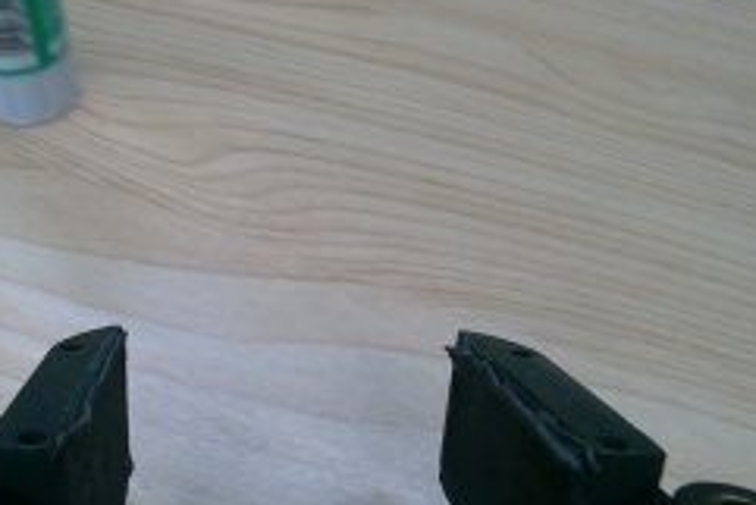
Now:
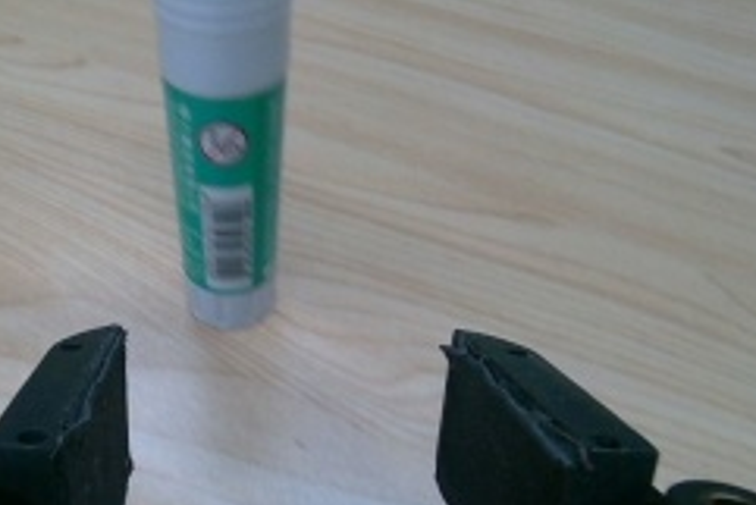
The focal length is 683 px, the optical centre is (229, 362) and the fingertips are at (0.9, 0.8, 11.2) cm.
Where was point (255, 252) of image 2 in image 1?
[30, 16]
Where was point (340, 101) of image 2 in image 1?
out of view
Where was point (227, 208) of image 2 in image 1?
out of view
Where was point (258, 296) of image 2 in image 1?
[52, 82]
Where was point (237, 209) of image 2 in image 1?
out of view
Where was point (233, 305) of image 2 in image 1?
[25, 94]
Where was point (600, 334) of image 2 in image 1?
[416, 106]
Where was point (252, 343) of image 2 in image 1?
[53, 137]
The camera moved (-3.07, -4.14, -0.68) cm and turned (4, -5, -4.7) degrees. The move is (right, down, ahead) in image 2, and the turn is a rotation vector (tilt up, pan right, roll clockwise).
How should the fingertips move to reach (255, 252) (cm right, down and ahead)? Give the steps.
In image 1: (30, 16)
Lens distortion: small
Corrected for the turn = (30, 16) rotated by (-4, 5, 4.7) degrees = (124, 68)
Disparity in y = 68 - 252 = -184 px
Pixels from centre = 68 - 362 = -294 px
Depth = (focal length * move down - pixels from centre * move ahead) / disparity = (683 * (-4.14) - (-294) * (-0.68)) / (-184) = (-2827.62 - 199.92) / (-184) = -3027.54 / (-184) = 16.5 cm
Right of the camera = (x - centre x) * depth / focal length = (255 - 229) * 16.5 / 683 = 0.6 cm
Down from the camera = (y - centre y) * depth / focal length = (252 - 362) * 16.5 / 683 = -2.7 cm
From the fingertips = (right, down, depth) - fingertips = (0.6, -2.7, 16.5) - (0.9, 0.8, 11.2) = (-0.3, -3.5, 5.3) cm
Between the fingers? no
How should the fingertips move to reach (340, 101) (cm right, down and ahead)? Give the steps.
In image 1: out of view, so can't triangulate
Estimated depth ≈ 24.2 cm
Right of the camera = (x - centre x) * depth / focal length = (340 - 229) * 24.2 / 683 = 3.9 cm
Down from the camera = (y - centre y) * depth / focal length = (101 - 362) * 24.2 / 683 = -9.2 cm
From the fingertips = (right, down, depth) - fingertips = (3.9, -9.2, 24.2) - (0.9, 0.8, 11.2) = (3.0, -10.0, 13.0) cm
Between the fingers? no
